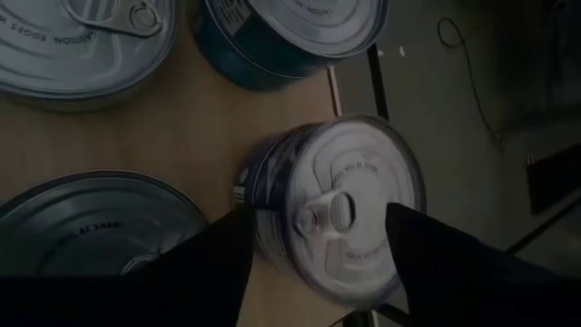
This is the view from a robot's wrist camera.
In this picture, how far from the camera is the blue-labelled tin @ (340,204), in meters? 0.122
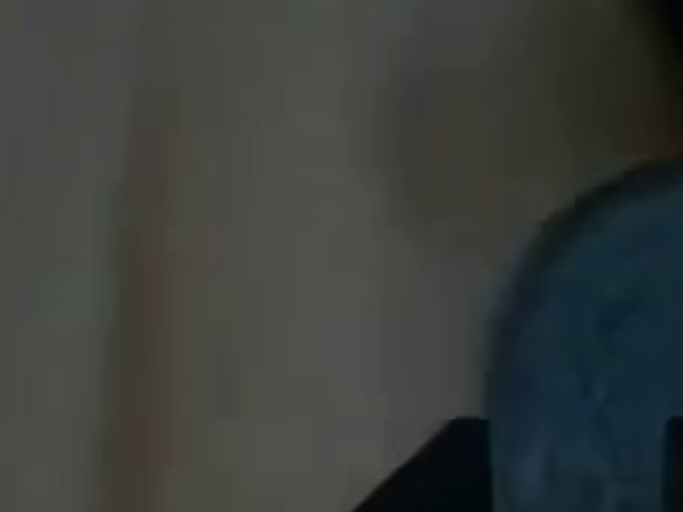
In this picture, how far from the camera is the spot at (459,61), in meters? 0.230
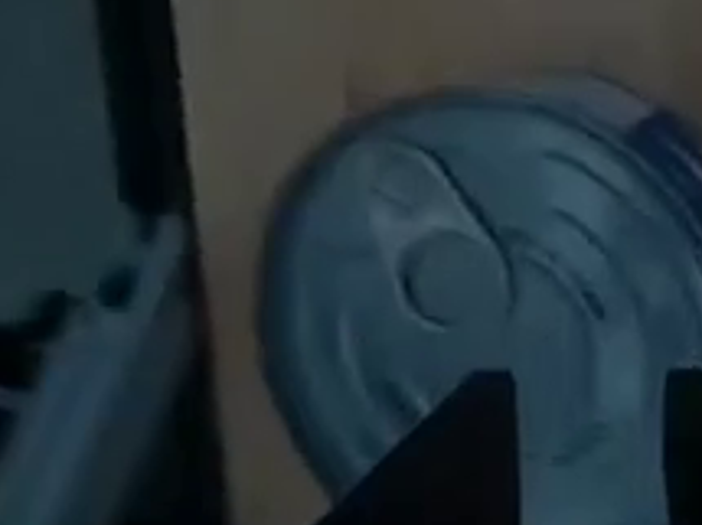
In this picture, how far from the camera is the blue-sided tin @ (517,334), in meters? 0.160
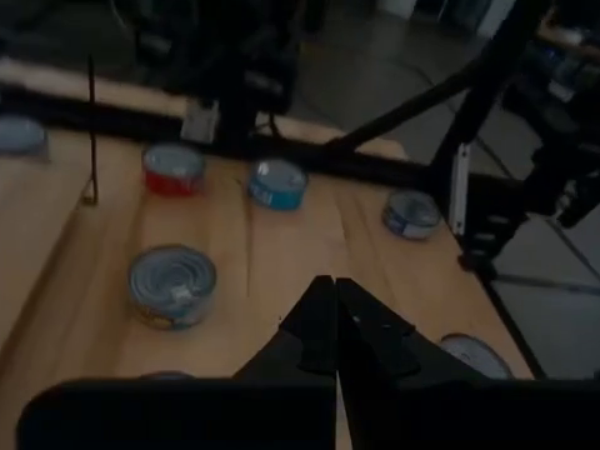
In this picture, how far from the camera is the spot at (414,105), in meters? 0.626
